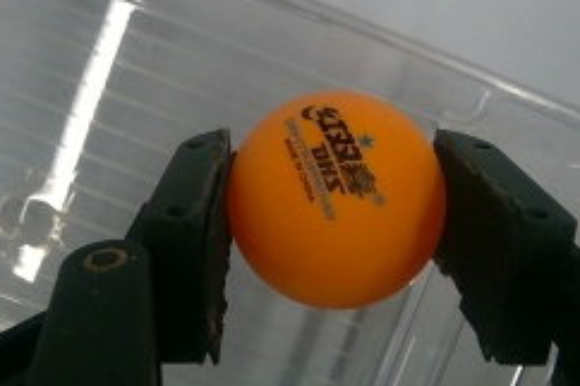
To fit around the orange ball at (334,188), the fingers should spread 32 mm.
